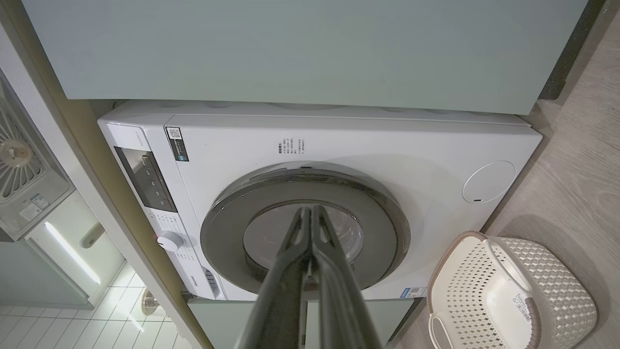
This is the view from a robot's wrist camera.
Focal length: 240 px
Operator: the depth at the door at <223, 228>? No need to be exact.
Robot: 0.50 m
Operator: Depth comparison between point <309, 31> and point <57, 93>: which is farther?
Robot: Point <57, 93>
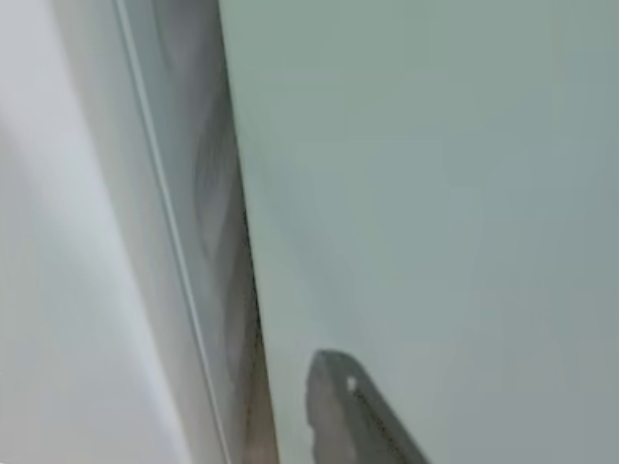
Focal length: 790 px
Operator: the depth at point <546, 354>? No need to be exact.
Robot: 0.27 m
Operator: Depth comparison between point <538, 456> and point <357, 332>: which is farther?
Robot: Point <538, 456>
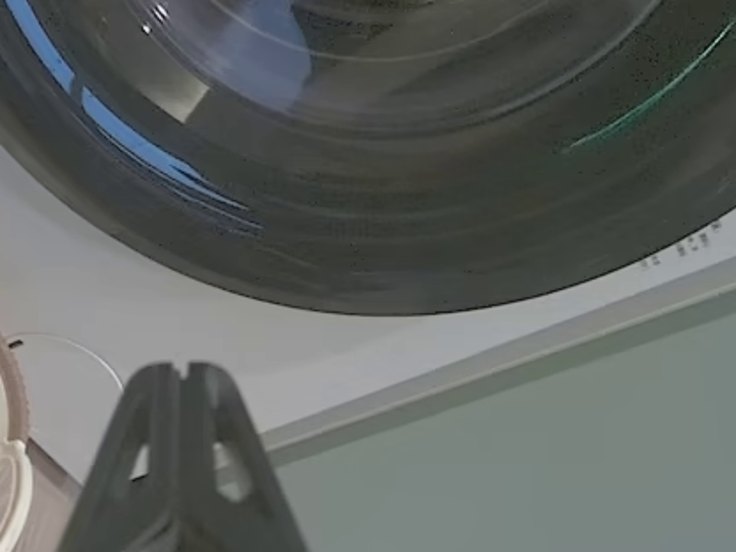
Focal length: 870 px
Operator: the depth at point <283, 356>? No need to be exact.
Robot: 0.58 m
Operator: Depth comparison between point <76, 388> and point <94, 16>: which is farther?
Robot: Point <76, 388>
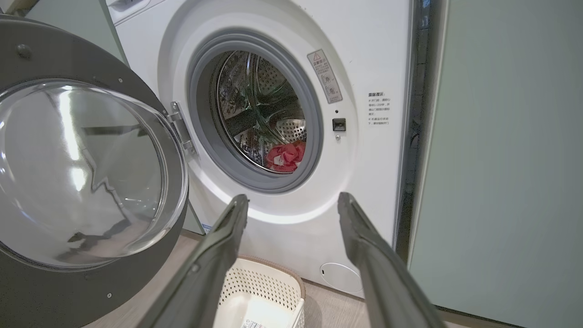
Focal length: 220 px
Operator: the depth at point <528, 106>? No need to be exact.
Robot: 0.25 m
Operator: Depth comparison between point <198, 223> and point <437, 190>: which is farther?
Robot: Point <198, 223>
